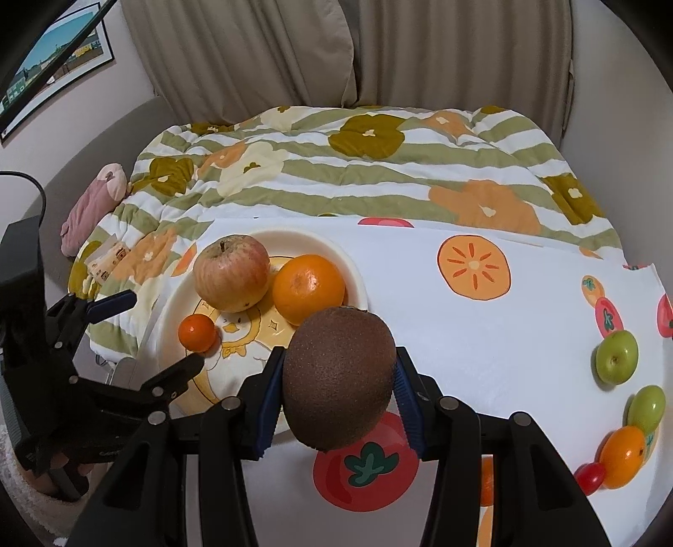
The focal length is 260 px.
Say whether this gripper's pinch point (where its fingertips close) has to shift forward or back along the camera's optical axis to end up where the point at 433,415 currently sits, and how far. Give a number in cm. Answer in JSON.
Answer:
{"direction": "back", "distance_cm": 5.7}

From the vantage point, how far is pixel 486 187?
54.6cm

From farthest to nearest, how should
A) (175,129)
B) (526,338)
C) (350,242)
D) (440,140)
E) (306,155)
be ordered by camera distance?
1. (175,129)
2. (306,155)
3. (440,140)
4. (350,242)
5. (526,338)

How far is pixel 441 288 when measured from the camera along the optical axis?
0.749 feet

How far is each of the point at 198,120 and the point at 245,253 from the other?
1.504 meters

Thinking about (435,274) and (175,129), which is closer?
(435,274)

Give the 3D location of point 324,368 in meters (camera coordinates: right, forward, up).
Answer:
(-0.005, 0.094, -0.030)

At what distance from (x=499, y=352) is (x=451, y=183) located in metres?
0.532

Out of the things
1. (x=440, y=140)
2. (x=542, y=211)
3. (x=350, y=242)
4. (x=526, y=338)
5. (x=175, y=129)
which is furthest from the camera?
(x=175, y=129)

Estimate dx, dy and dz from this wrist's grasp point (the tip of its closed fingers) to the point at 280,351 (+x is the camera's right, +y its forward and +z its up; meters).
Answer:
(-0.027, -0.017, 0.008)

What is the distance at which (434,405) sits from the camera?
0.075m

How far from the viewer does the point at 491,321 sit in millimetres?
202

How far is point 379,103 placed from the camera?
966 mm

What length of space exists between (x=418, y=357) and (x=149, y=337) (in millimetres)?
284

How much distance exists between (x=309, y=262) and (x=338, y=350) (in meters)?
0.113

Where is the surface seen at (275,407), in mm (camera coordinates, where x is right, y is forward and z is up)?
(-23, 89, -45)

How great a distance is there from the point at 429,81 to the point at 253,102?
0.875 metres

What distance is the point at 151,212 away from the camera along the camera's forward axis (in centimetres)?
69.5

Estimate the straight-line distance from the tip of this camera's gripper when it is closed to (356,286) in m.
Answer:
0.084

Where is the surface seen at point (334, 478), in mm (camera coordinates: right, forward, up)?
(-2, 153, -141)

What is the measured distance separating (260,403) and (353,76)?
1.119m

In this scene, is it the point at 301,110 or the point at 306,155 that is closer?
the point at 306,155

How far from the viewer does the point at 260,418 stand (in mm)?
71

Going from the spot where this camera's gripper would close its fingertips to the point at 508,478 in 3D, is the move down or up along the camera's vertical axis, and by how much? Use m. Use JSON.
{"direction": "down", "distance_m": 0.017}

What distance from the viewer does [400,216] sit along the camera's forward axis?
1.749 ft

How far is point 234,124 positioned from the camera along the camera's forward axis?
1.156 meters

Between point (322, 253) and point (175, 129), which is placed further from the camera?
point (175, 129)
